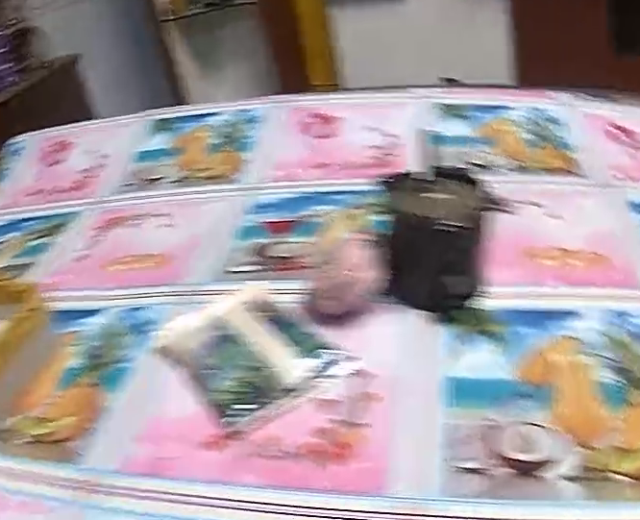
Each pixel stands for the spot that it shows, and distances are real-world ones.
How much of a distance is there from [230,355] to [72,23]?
1.671 meters

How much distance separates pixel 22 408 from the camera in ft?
0.948

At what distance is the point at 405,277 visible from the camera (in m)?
0.316

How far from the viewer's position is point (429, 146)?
19.69 inches

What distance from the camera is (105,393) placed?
291 mm

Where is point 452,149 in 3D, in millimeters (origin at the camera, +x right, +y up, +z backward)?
(114, 96, -494)

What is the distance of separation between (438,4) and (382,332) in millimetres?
1406

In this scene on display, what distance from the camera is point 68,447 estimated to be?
260 mm

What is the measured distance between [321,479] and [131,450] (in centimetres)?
9.2

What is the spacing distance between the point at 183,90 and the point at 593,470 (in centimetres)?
146.0

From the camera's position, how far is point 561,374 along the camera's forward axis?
0.268 meters

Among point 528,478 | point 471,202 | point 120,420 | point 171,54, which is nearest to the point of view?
point 528,478

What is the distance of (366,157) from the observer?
0.501m

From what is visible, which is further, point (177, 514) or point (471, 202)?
point (471, 202)

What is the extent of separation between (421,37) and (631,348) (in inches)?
55.50

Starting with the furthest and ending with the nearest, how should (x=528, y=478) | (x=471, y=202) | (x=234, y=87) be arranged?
(x=234, y=87), (x=471, y=202), (x=528, y=478)

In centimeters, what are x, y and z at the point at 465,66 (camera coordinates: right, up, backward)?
(41.4, 53.8, -155.1)

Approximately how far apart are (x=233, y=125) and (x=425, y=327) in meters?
0.338

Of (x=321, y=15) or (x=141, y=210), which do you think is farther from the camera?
(x=321, y=15)

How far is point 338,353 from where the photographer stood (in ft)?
0.972

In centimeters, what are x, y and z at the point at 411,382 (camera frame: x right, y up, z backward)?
(4.4, -5.6, -27.4)

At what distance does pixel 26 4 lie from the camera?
157.5cm
